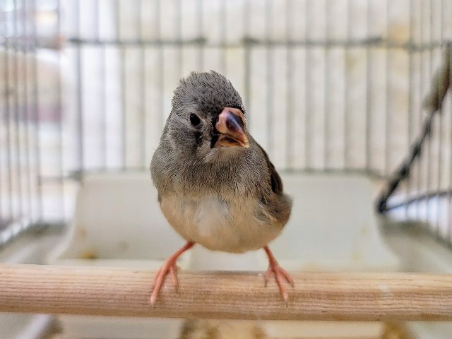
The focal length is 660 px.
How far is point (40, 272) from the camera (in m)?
0.174
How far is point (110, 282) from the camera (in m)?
0.172
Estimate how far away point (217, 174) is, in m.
0.172
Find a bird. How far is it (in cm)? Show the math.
Location: (216, 179)
Opposite edges: (191, 73), (286, 304)
Apparent span = √((286 − 191)² + (304 − 73)²) = 250 px
True span ≈ 6.6 cm
Depth = focal length × true span / apparent span = 660 × 6.6 / 250 = 17.4 cm
